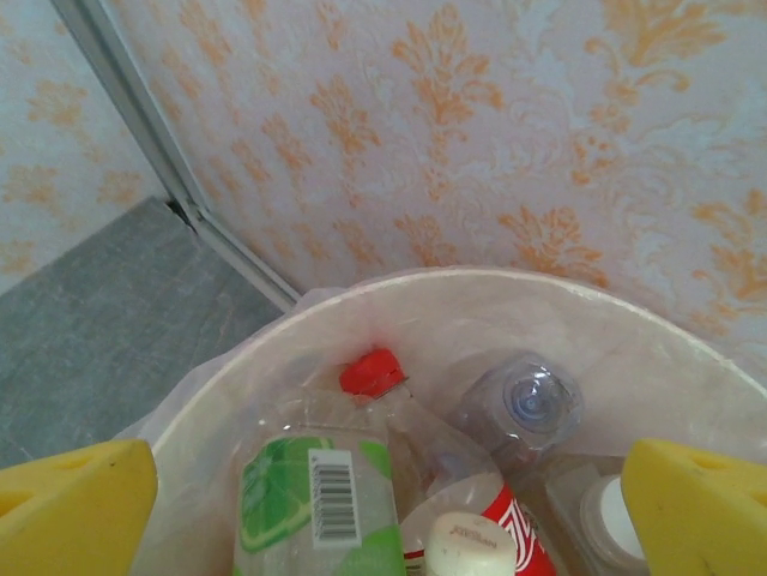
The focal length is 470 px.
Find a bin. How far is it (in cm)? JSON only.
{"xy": [651, 381], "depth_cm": 20.2}
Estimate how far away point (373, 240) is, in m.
0.358
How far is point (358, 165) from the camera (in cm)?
30.0
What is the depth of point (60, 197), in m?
0.538
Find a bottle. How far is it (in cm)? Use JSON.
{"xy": [315, 497], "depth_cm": 16.3}
